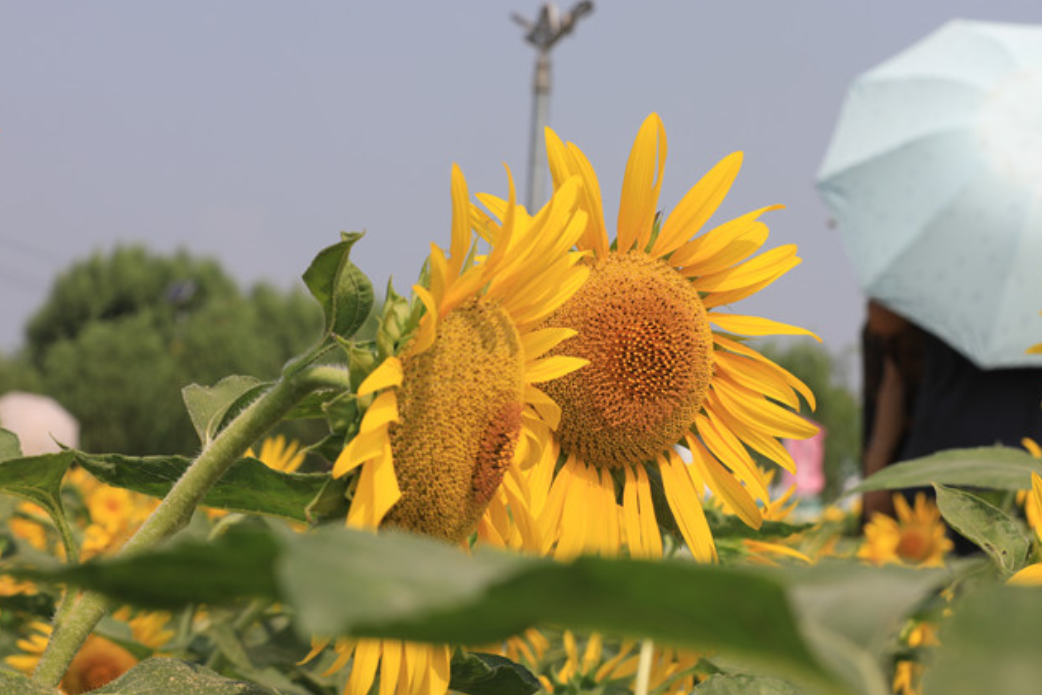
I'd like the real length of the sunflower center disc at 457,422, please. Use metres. 0.116 metres
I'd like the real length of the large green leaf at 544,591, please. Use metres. 0.248 metres
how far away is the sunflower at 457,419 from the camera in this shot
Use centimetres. 89.3 centimetres
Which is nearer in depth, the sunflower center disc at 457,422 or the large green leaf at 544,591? The large green leaf
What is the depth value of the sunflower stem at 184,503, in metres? 0.869 metres
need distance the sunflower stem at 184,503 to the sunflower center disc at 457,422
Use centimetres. 13.4 centimetres
